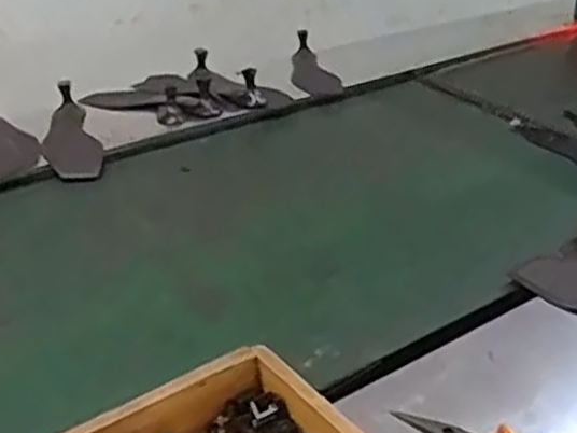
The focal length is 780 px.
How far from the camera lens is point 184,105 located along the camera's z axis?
117.6cm

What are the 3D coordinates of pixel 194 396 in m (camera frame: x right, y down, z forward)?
(-0.072, 0.138, 0.597)

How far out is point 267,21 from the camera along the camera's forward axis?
210.8cm

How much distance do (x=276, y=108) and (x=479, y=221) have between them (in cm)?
43.2

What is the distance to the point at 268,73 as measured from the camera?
2.119 metres

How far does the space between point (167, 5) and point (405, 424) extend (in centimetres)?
169.8

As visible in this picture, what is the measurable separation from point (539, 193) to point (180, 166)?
1.558ft

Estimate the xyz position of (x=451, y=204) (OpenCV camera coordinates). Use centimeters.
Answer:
(20.1, -1.5, 95.1)

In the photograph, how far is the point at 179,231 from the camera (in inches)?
36.67

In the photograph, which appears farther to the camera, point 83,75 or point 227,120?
point 83,75

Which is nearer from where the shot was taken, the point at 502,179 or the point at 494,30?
the point at 502,179

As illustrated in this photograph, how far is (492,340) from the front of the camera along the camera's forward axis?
2.280 feet

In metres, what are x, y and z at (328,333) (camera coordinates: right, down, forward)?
(0.039, 0.113, 0.749)

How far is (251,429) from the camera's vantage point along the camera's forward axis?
578mm

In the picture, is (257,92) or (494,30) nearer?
(257,92)

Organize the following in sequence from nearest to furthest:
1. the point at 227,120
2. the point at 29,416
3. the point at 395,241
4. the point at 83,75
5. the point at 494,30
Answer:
the point at 29,416 < the point at 395,241 < the point at 227,120 < the point at 494,30 < the point at 83,75

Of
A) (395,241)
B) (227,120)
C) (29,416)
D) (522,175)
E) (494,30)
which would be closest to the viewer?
(29,416)

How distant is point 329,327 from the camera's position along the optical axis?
0.760 m

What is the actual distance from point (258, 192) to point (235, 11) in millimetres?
1202

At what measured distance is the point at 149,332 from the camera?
2.511ft

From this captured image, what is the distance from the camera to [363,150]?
109.3 centimetres

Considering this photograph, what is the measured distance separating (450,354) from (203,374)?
0.748ft

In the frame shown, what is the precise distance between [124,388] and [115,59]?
4.999 ft
